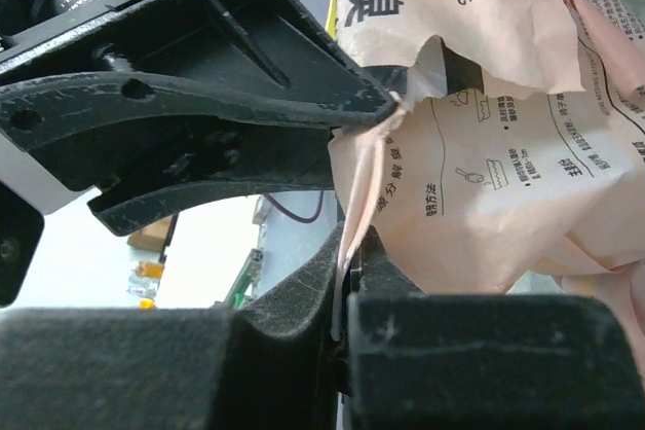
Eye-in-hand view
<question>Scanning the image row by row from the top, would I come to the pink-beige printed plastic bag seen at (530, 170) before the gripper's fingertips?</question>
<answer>Yes.</answer>
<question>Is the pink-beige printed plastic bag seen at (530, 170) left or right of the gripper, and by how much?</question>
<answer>6.0 centimetres to the right.</answer>
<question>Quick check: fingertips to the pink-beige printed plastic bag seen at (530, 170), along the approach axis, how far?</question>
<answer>Around 2.0 centimetres.</answer>
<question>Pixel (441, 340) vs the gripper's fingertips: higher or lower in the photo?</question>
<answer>Lower.</answer>
